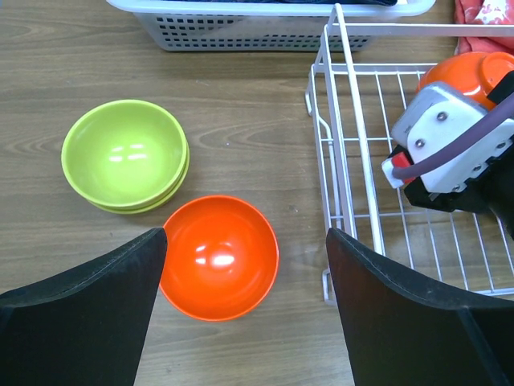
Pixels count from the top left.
A gripper closing on the lime bowl at <124, 154> needs an opening of about 0.112 metres.
The dish rack at <459, 248> and the glossy red-orange round bowl at <220, 271> differ in depth, and the closer of them is the glossy red-orange round bowl.
